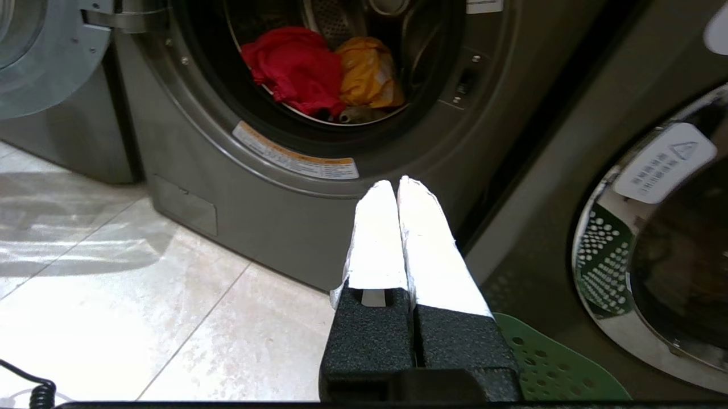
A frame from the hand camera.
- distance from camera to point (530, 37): 40 cm
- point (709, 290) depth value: 48 cm
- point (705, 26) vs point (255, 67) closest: Point (705, 26)
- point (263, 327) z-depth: 78 cm
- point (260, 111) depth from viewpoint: 68 cm
